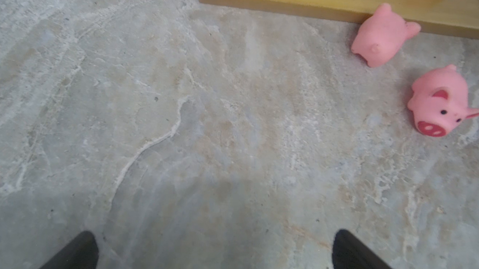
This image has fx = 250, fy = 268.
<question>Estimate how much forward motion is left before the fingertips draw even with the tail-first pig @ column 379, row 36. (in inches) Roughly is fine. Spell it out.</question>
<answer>Five inches.</answer>
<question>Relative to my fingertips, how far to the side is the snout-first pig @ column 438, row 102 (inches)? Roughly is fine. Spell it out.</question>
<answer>Six inches right.</answer>
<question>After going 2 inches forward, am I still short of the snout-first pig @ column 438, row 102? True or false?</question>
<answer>True.</answer>
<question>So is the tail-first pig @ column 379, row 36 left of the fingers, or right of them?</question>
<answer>Right.</answer>
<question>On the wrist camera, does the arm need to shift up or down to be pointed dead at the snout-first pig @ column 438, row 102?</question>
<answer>Up.</answer>
